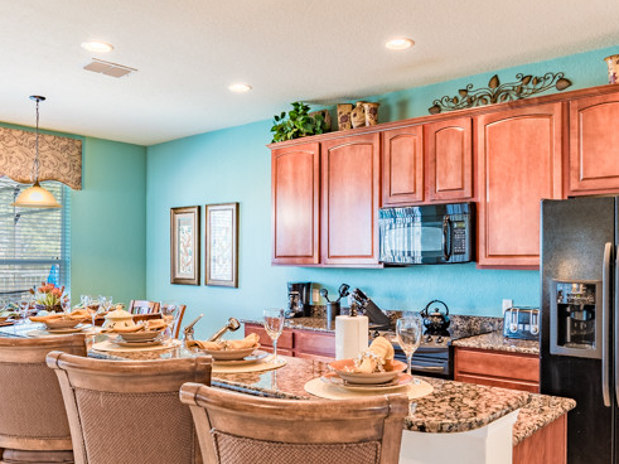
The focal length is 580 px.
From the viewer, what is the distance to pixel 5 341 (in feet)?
5.53

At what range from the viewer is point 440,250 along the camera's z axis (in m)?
3.70

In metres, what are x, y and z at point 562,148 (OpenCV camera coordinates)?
(1.45, -0.48, 3.26)

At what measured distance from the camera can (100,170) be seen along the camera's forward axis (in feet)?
20.5

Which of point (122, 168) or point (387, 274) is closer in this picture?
point (387, 274)

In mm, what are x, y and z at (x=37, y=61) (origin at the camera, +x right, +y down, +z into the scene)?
(-1726, -1082, 3882)

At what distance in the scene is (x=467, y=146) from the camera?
3.66 m

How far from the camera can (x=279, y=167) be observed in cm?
484

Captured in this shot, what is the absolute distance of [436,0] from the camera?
2885 mm

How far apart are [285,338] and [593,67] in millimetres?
2759

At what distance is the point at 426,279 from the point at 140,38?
246 cm

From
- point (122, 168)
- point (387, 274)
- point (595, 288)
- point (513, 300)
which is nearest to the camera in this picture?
point (595, 288)

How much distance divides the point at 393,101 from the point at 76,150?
3.37m

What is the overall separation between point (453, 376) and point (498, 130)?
1.51 m

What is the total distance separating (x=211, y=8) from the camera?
9.98 ft

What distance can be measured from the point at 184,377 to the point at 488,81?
331cm

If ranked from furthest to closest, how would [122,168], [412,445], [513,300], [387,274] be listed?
[122,168]
[387,274]
[513,300]
[412,445]

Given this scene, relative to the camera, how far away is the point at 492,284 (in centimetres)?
385

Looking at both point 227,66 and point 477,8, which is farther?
point 227,66

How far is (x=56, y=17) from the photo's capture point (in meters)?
3.18

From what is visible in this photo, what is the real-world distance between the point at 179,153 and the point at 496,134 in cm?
373

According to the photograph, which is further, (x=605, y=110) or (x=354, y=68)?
(x=354, y=68)

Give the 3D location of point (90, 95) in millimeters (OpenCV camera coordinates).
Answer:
(-1677, -1046, 4649)
